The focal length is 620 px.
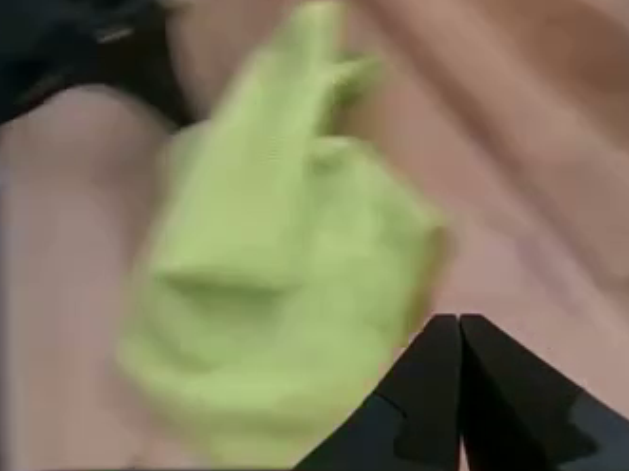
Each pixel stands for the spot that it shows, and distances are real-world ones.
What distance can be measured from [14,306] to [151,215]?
123mm

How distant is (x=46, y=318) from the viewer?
0.418 metres

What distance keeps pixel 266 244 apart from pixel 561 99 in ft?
0.489

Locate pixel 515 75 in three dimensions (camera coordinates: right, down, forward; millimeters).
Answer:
(99, -79, 290)

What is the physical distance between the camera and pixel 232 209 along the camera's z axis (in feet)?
0.925

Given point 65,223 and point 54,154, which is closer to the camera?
point 65,223

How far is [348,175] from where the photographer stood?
0.937 feet

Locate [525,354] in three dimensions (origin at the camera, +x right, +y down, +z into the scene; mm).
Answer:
(30, 17, 83)

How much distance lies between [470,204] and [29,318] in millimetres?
306

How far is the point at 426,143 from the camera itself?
303mm

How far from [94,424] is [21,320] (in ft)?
0.402

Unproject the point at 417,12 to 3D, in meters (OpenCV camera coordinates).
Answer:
(0.060, -0.130, 0.353)

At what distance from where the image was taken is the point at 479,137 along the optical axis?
28.6 cm

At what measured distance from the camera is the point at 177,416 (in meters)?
0.304

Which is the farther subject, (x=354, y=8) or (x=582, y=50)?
(x=354, y=8)

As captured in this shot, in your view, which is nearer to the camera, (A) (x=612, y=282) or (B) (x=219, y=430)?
(A) (x=612, y=282)

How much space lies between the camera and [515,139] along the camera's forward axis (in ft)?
0.897

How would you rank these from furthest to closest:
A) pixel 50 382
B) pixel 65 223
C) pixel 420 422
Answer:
pixel 65 223, pixel 50 382, pixel 420 422

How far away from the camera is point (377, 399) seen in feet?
0.237

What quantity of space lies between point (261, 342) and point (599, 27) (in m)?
0.215

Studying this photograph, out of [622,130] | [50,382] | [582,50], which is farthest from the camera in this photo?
[50,382]

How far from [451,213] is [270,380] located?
0.109 meters

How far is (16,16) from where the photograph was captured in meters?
0.325
